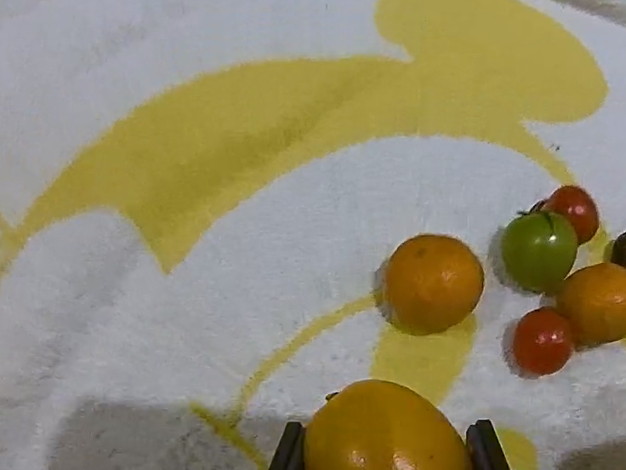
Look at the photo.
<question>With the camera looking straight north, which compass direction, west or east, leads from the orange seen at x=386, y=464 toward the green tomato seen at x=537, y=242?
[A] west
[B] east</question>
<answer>B</answer>
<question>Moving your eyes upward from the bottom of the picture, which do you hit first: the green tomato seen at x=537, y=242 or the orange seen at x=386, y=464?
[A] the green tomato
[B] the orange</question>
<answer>B</answer>
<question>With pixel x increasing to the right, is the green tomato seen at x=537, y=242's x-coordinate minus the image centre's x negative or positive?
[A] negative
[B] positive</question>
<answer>B</answer>
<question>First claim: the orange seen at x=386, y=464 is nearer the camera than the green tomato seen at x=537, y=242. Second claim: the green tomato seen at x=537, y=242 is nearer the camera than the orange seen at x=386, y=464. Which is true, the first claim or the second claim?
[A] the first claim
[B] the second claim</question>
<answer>A</answer>
